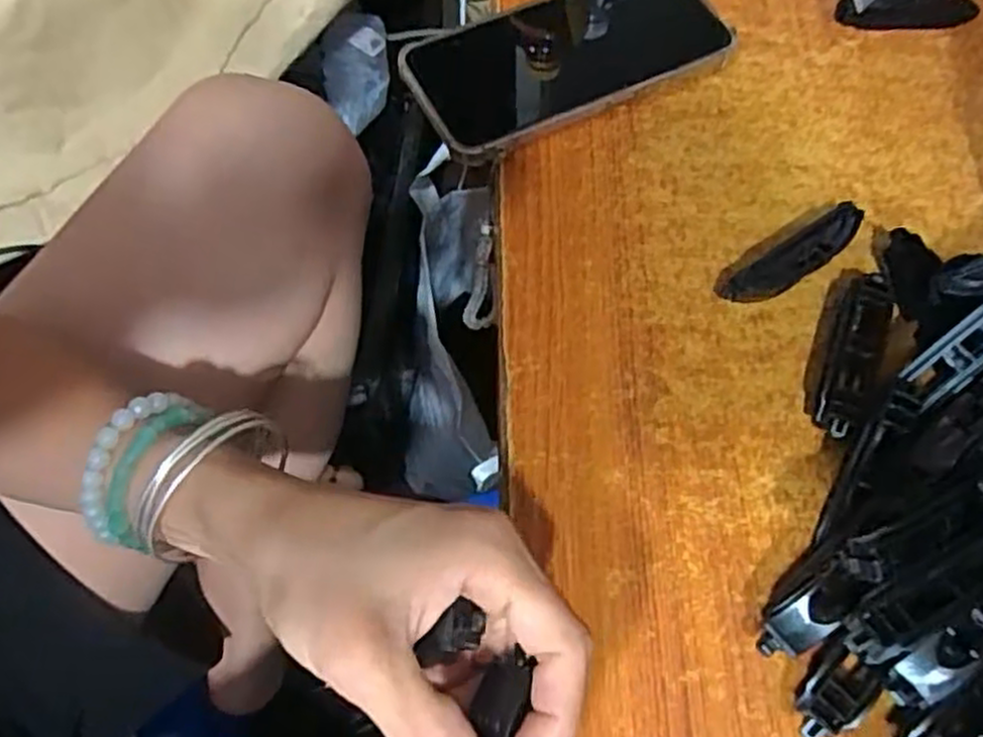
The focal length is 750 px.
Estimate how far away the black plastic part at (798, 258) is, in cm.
34.8
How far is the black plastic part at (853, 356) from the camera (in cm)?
32.3
